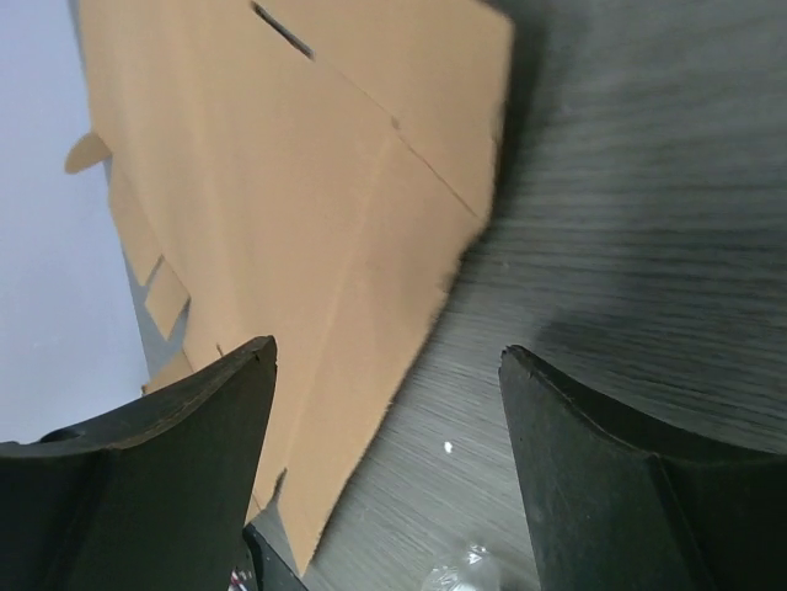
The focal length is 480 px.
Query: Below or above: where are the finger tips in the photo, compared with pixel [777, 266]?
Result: below
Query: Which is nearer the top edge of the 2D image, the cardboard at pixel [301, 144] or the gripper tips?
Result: the cardboard at pixel [301, 144]
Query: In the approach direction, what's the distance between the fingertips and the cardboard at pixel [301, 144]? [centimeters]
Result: about 12.6 centimeters
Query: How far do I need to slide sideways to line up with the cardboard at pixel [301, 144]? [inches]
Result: 1.7 inches to the left
